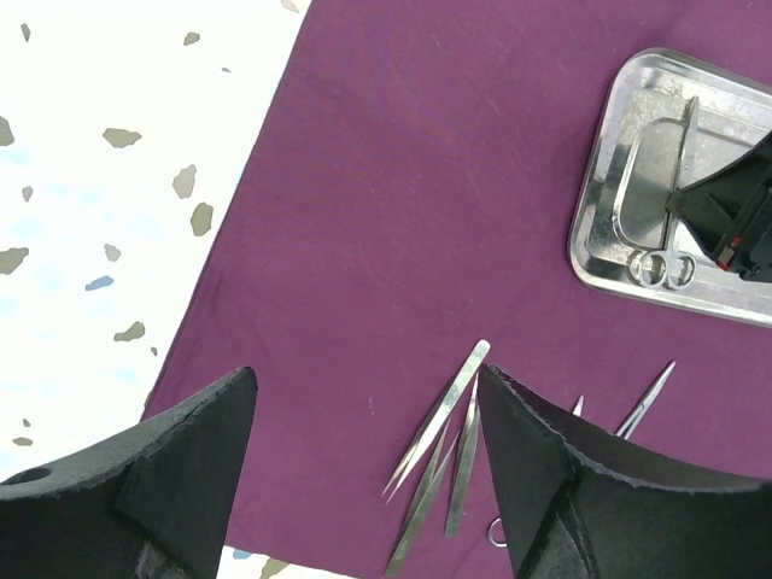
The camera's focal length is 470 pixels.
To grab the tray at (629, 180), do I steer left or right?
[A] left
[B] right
B
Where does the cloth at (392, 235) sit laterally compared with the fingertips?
Right: 0.8 centimetres
